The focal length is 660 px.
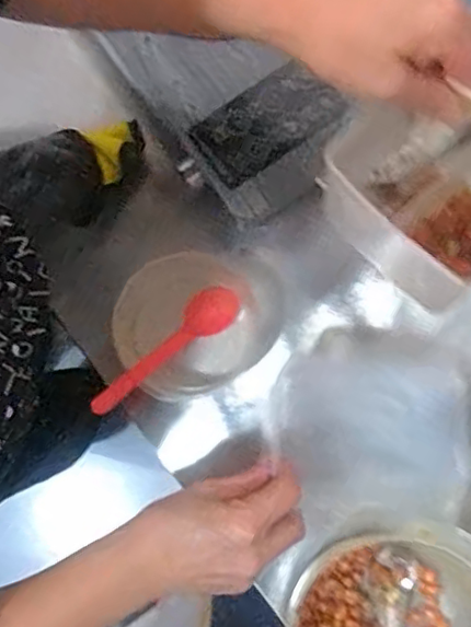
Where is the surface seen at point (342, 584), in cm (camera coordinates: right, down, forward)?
(8.5, 21.7, 52.1)

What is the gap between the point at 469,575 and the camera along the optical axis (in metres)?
0.473

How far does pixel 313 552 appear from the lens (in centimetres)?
53.3

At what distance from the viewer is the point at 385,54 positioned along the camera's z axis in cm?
37.1

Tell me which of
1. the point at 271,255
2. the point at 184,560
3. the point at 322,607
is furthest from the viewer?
the point at 271,255

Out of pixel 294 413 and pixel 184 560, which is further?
pixel 294 413

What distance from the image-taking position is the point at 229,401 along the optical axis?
549mm

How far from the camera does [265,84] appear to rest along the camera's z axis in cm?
53.2

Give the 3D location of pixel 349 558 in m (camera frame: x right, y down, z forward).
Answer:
(0.091, 0.196, 0.523)

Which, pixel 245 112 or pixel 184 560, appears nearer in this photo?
pixel 184 560

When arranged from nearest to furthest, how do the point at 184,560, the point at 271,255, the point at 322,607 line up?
the point at 184,560 → the point at 322,607 → the point at 271,255

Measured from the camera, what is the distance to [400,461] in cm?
54.2

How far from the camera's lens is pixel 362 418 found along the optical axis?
54.9 centimetres

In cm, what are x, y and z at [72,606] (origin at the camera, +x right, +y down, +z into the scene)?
(-10.1, 18.4, 39.9)

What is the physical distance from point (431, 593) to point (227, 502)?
8.44 inches

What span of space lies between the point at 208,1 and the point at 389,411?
1.107 feet

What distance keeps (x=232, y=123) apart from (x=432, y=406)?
0.279 m

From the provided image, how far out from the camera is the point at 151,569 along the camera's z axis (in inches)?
16.04

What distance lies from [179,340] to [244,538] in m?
0.180

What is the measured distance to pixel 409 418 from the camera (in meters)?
0.548

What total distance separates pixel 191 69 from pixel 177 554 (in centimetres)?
36.8

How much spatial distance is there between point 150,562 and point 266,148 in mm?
318

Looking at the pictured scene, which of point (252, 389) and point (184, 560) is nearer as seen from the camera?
point (184, 560)
